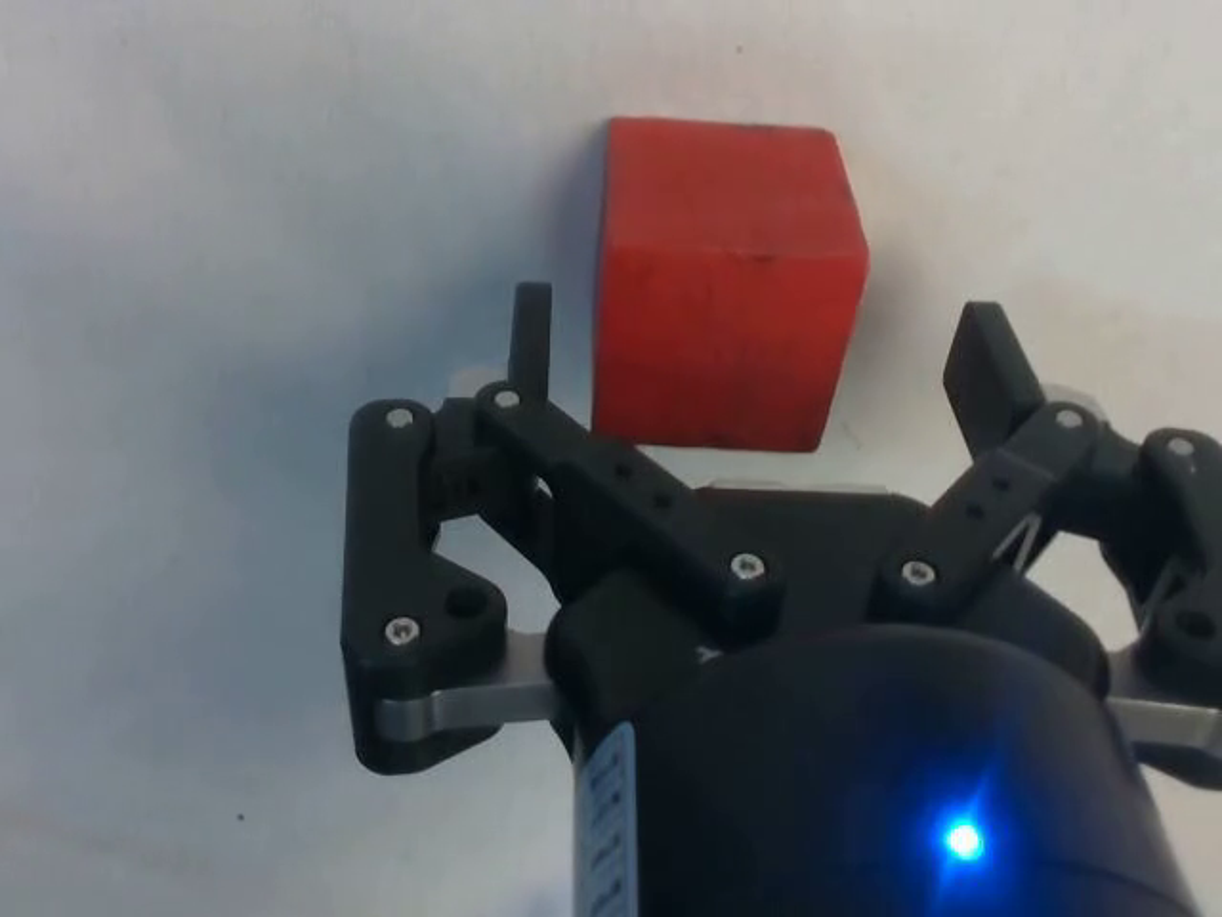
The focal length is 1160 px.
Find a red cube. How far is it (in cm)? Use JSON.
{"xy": [732, 272], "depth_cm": 21.5}
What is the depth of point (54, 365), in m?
0.29
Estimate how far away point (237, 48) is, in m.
0.24
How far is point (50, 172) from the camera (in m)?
0.26
